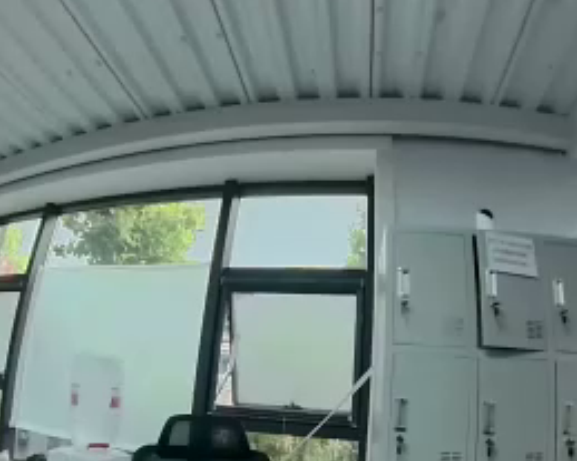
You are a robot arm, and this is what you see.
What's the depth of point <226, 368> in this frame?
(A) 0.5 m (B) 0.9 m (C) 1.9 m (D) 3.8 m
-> C
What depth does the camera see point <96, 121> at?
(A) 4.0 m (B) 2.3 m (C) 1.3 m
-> B
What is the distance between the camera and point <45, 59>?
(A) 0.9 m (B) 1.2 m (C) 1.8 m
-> C
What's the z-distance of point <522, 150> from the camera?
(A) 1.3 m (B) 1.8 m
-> B
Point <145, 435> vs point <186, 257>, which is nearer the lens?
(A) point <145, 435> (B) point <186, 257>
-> A
